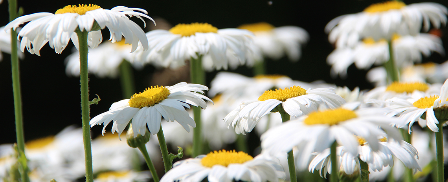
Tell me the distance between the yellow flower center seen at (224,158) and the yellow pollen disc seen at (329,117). 5.8cm
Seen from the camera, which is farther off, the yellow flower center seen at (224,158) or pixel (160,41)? pixel (160,41)
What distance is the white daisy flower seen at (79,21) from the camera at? 27.6cm
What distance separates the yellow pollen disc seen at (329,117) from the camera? 23.5cm
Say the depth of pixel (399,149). 27.2cm
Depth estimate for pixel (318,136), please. 22.4cm
